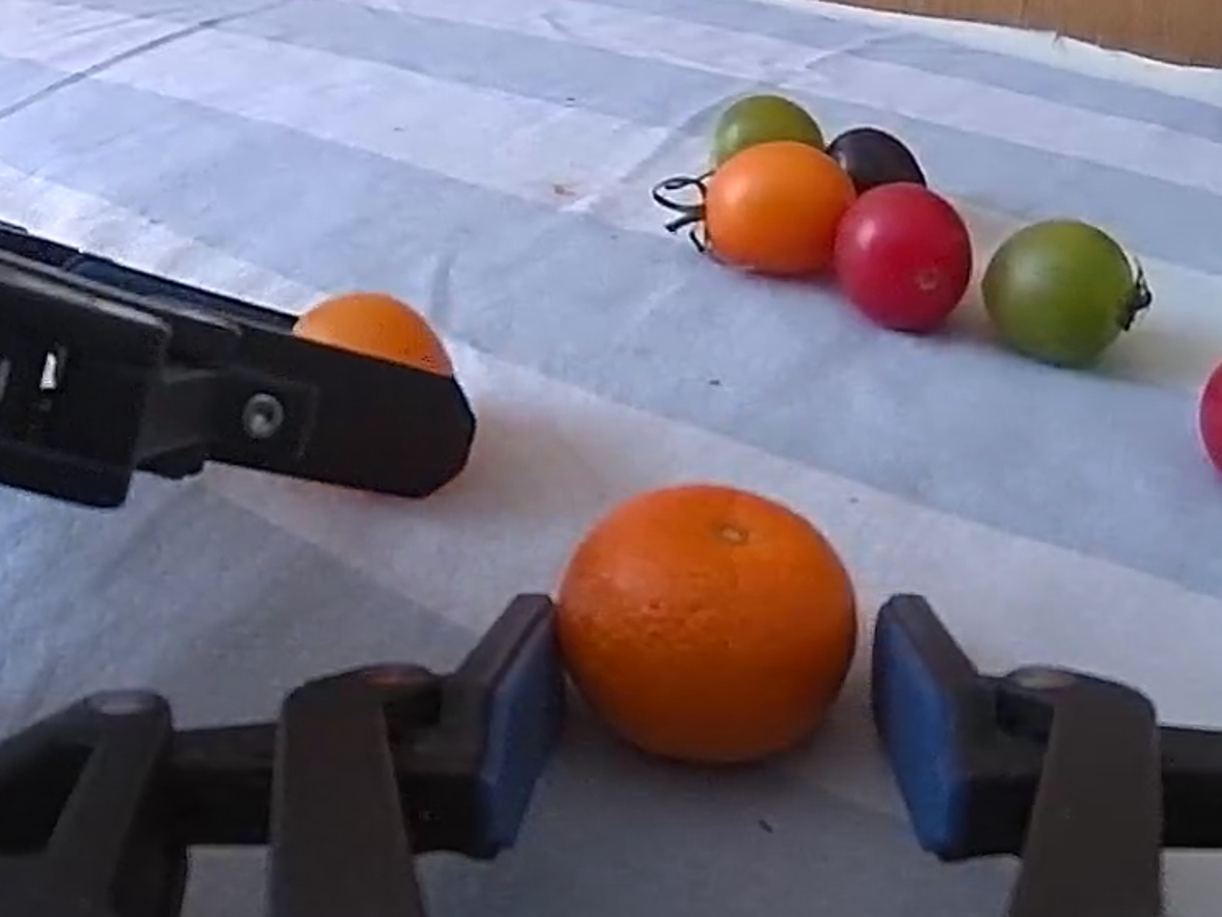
If you slide a sheet of paper up over the printed photo from its bottom edge, which of the red tomato seen at (x=900, y=263) or the small orange fruit seen at (x=708, y=618) gets hidden first? the small orange fruit
Which word wrongly describes where the small orange fruit seen at (x=708, y=618) is relative to the red tomato seen at (x=900, y=263), left or right? right
Is the red tomato seen at (x=900, y=263)'s center x pixel coordinate less than the small orange fruit seen at (x=708, y=618)'s? no
If they were matching objects, which would take up more pixels in this wrist-camera shot, the small orange fruit seen at (x=708, y=618) or the red tomato seen at (x=900, y=263)? the small orange fruit
If someone said the red tomato seen at (x=900, y=263) is farther from the camera than the small orange fruit seen at (x=708, y=618), would they be right or wrong? right
